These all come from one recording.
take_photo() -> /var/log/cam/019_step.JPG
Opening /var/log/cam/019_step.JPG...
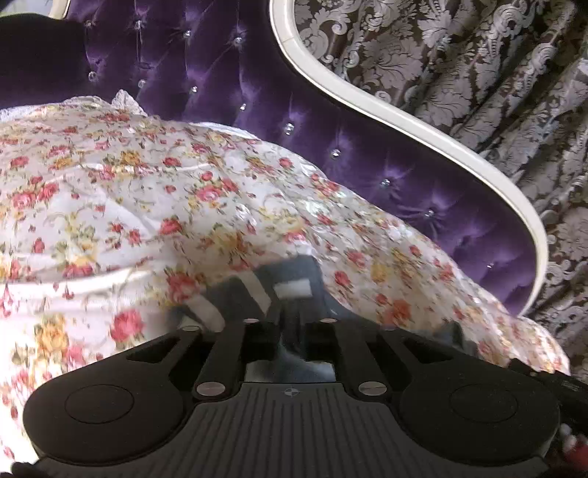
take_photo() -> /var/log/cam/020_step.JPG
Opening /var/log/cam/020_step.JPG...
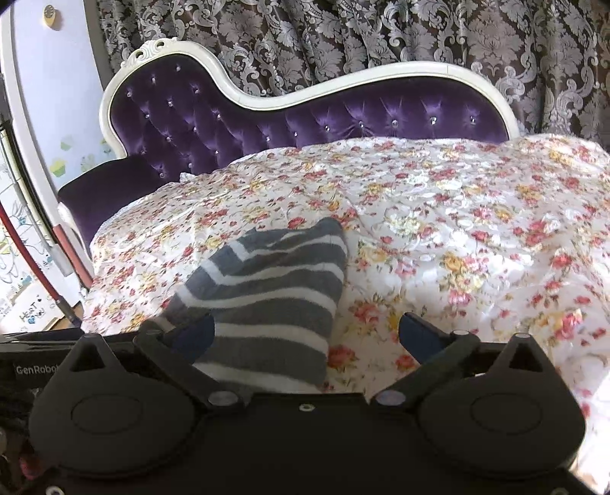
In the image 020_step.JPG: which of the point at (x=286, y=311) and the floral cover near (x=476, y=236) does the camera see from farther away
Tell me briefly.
The floral cover near (x=476, y=236) is the farther one.
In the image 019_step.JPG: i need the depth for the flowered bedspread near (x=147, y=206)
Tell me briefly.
About 23.5 centimetres.
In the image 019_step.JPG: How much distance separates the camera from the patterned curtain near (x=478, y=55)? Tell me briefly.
Close to 29.7 centimetres.
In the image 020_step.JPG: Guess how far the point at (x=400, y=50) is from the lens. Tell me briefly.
That's 57.0 centimetres.
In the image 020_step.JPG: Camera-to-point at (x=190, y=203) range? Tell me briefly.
61.5 centimetres.
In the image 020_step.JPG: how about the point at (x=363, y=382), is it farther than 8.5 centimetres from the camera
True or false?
True.
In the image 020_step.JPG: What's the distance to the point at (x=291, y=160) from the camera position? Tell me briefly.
That's 68.3 centimetres.
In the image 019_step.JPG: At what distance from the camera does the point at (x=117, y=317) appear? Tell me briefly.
Close to 14.6 centimetres.
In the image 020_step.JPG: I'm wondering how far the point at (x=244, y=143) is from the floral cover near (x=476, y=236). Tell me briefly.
Around 75.1 centimetres.
